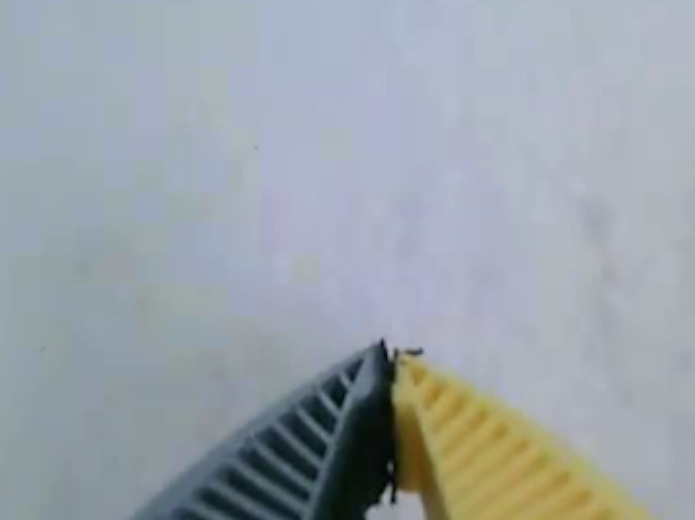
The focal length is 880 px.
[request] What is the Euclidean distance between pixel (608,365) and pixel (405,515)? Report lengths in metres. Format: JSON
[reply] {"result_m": 0.051}
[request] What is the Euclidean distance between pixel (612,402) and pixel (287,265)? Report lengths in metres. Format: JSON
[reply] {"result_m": 0.080}
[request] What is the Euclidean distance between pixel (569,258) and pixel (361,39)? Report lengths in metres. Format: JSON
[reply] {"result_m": 0.087}
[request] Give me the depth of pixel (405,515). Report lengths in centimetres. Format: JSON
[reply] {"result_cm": 17.6}
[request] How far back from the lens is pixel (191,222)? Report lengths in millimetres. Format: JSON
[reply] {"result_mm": 220}
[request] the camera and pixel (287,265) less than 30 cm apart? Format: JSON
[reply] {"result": true}
